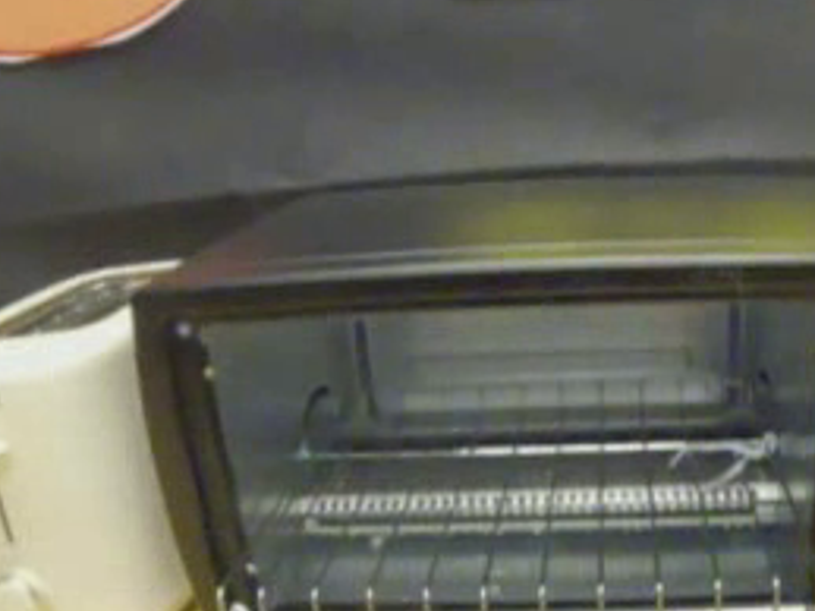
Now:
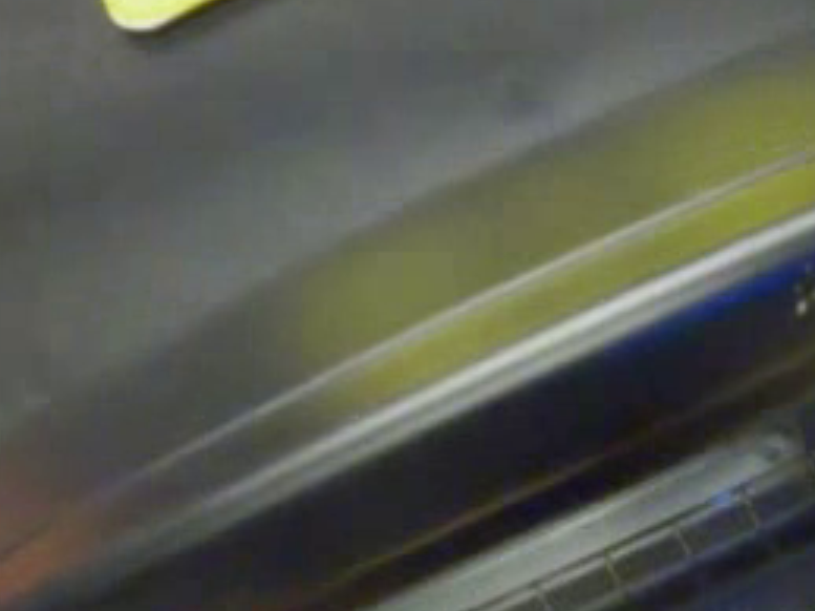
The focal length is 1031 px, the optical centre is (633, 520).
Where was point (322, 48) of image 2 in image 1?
[562, 43]
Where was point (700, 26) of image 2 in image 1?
[795, 123]
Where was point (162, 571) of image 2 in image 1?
[509, 273]
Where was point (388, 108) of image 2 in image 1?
[583, 99]
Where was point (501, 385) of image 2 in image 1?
[607, 264]
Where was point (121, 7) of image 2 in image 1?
out of view
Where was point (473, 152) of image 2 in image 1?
[619, 146]
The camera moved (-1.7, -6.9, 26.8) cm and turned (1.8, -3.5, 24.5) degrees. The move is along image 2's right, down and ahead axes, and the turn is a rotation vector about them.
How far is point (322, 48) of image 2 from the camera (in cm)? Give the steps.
Match in image 1: (562, 43)
Lens distortion: too large to triangulate
Estimated depth ≈ 43.9 cm
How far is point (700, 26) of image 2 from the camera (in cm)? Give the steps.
Match in image 1: (795, 123)
Lens distortion: too large to triangulate
Estimated depth ≈ 46.0 cm
